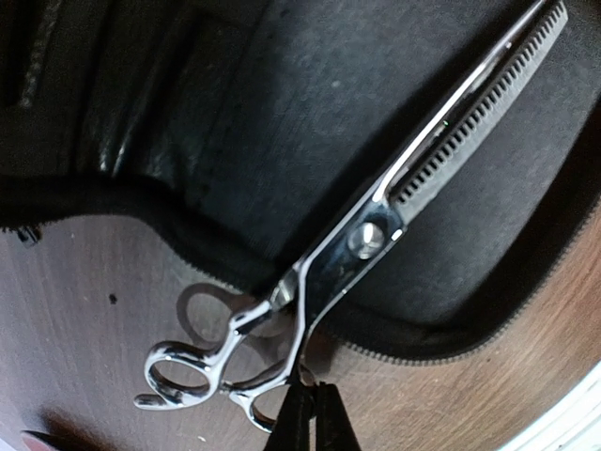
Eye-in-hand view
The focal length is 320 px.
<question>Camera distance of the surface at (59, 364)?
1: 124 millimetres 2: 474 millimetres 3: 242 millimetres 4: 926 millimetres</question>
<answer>1</answer>
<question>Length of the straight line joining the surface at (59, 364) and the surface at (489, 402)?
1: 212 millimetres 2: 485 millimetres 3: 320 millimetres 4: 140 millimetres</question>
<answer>1</answer>
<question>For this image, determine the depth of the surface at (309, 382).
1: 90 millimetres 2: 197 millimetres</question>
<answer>1</answer>
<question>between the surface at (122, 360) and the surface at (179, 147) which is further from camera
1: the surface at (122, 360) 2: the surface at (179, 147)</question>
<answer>1</answer>
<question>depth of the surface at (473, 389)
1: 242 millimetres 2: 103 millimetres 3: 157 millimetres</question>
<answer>2</answer>
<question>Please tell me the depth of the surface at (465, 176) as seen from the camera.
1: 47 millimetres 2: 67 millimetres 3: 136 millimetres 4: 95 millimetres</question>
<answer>2</answer>
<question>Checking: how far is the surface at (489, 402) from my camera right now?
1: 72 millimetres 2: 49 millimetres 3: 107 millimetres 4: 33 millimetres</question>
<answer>3</answer>
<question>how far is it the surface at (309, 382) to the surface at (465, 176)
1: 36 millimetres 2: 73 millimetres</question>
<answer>2</answer>
